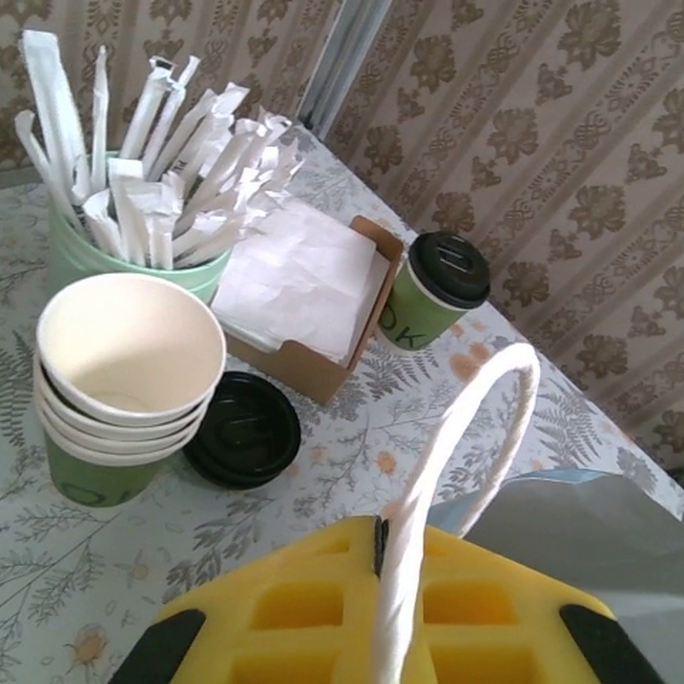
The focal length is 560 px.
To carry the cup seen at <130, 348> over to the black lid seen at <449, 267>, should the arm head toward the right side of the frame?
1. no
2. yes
2. yes
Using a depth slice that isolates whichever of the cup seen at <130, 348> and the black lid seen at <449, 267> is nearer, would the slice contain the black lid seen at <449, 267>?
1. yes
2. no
2. no
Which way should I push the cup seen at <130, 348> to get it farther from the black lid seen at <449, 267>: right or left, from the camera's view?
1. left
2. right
1. left
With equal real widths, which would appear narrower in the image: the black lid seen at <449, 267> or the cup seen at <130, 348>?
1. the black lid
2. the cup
1. the black lid
